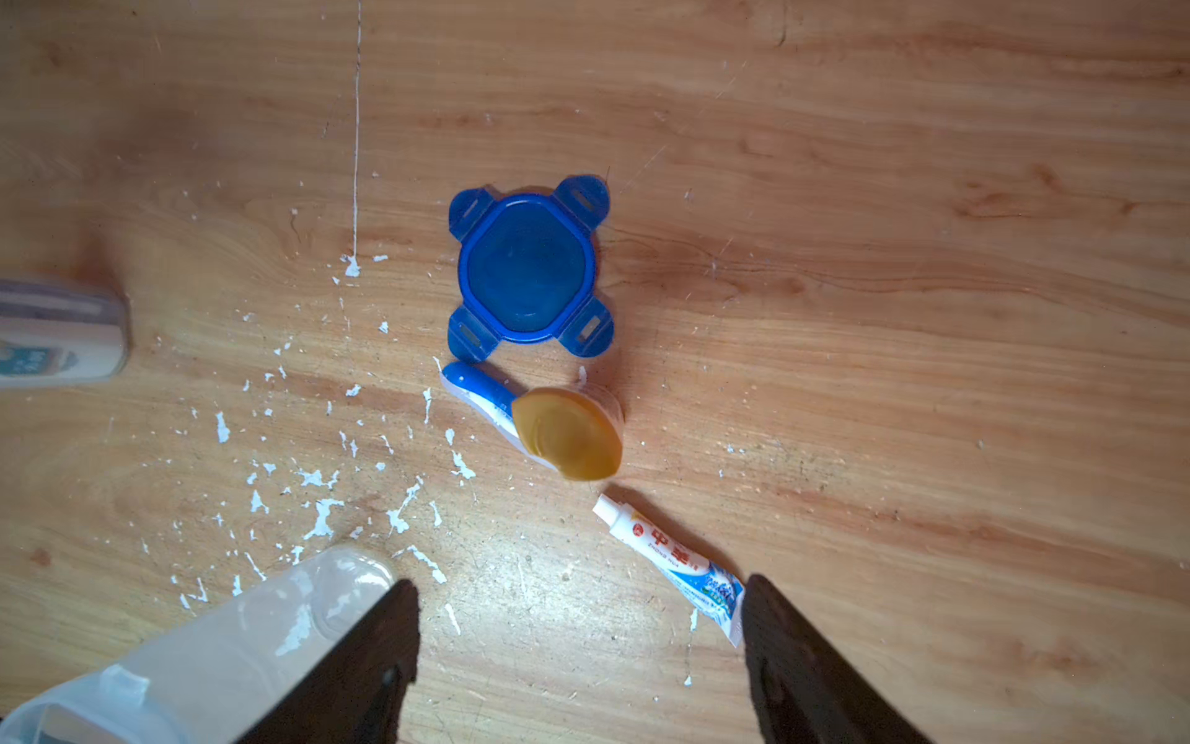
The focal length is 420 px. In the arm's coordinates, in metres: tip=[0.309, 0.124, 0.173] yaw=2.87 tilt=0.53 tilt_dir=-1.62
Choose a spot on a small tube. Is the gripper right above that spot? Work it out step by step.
Small tube: at (670, 559)
Spot straight below the gripper: (618, 469)
Offset right in the image ≈ 0.030 m
Offset up in the image ≈ -0.041 m
Image right, in the arm's axes = (cos(yaw), sin(yaw)) = (cos(2.87), sin(2.87)) = (-0.963, 0.268)
Image up, in the arm's axes = (-sin(yaw), cos(yaw)) = (-0.268, -0.963)
Move = offset right × image right + offset up × image up = 0.030 × (-0.963, 0.268) + (-0.041) × (-0.268, -0.963) = (-0.018, 0.048) m
Target = tip + move = (0.309, 0.124) + (-0.018, 0.048) = (0.291, 0.172) m
Distance to move = √((-0.018)² + 0.048²) = 0.051 m
Lined up (within 0.02 m)? 0.051 ≥ 0.02, so no
